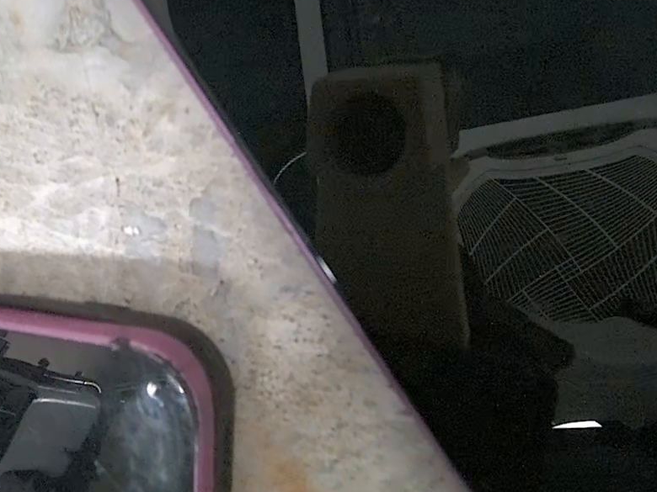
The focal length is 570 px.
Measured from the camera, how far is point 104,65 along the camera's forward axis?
0.095 m

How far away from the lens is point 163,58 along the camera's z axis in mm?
95

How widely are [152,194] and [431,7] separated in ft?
0.169

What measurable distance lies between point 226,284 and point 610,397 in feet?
0.189

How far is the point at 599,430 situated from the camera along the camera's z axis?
3.61 inches

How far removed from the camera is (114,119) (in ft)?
0.318

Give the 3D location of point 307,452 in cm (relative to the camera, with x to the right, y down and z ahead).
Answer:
(-0.5, 3.5, 10.3)

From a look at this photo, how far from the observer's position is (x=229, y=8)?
84mm

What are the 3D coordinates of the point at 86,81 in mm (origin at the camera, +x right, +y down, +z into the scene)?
(-44, -28, 96)

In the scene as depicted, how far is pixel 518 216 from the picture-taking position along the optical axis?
0.088m

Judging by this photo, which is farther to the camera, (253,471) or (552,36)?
(253,471)

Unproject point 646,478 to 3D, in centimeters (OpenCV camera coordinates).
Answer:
(4.2, 3.0, 9.2)

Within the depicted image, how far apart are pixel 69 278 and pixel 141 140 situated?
2.9 cm

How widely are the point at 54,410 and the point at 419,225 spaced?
7.0 centimetres

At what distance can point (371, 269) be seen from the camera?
90 mm

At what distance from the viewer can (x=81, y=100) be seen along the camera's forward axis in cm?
9.7

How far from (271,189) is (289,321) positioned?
23mm

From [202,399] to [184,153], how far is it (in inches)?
1.57

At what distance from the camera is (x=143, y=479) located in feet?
0.317
